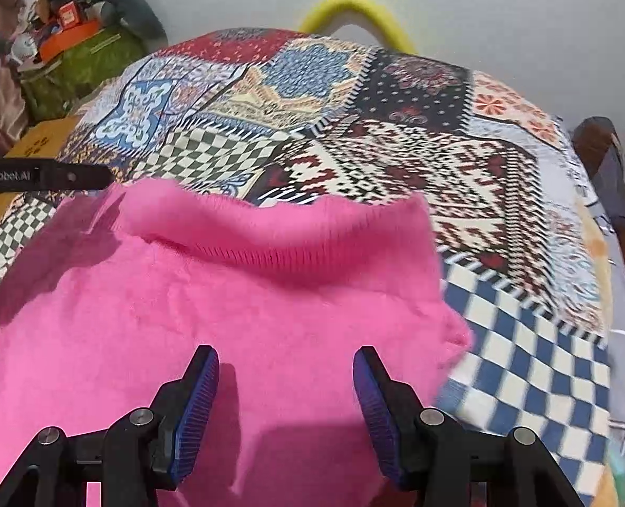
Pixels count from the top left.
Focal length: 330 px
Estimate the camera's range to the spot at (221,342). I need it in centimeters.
13.3
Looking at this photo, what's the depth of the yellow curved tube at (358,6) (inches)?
34.9
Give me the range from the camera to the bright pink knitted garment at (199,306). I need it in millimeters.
146
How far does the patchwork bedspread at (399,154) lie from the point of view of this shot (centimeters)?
28.8
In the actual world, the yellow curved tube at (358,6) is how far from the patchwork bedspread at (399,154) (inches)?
38.5
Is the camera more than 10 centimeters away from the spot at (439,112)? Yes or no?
Yes.
